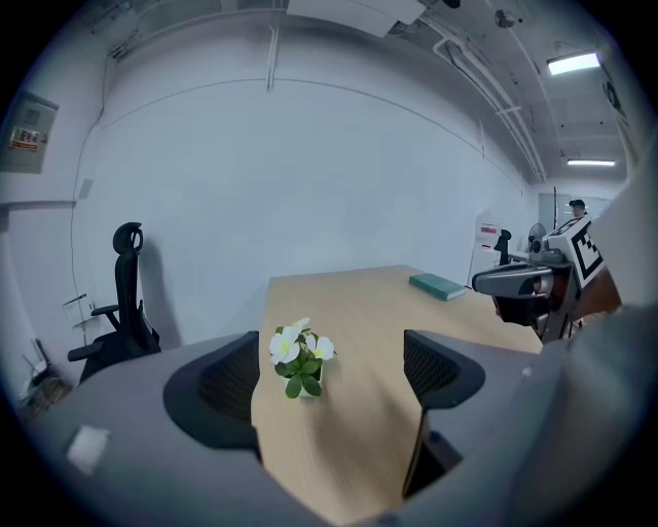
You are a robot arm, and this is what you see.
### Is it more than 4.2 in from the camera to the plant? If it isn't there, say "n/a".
Yes

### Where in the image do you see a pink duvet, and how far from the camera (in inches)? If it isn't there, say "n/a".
n/a

